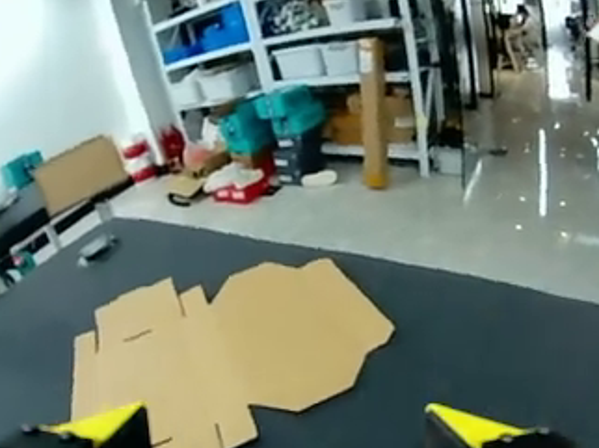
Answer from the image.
1. how far apart the box at <224, 331> and pixel <512, 261>
Measure in m. Leave out the unit.
1.54
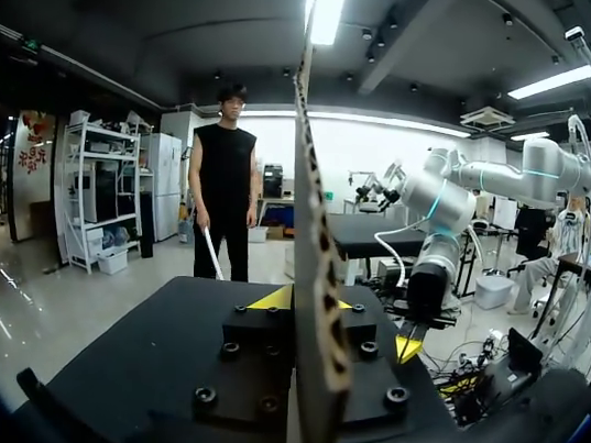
2. how far apart pixel <236, 54> and pixel <150, 139>
Measure in m. Leave out the unit.
2.09
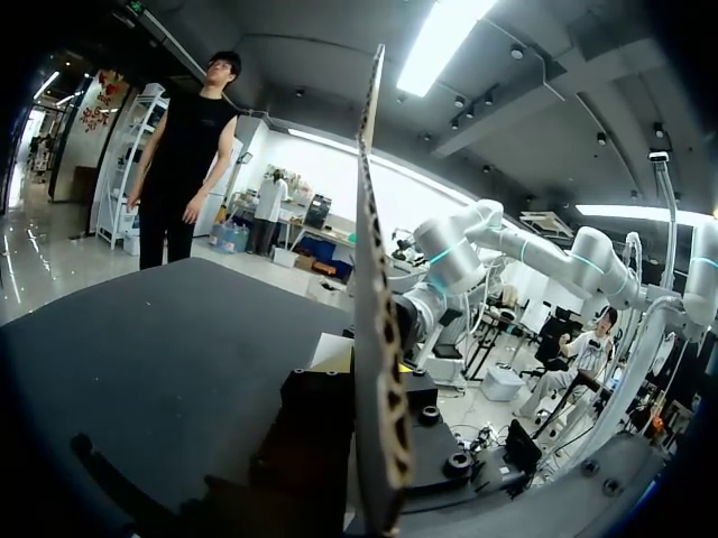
3. how far apart pixel <349, 209> and pixel <460, 415>
Measure in m. Leave out the unit.
4.21
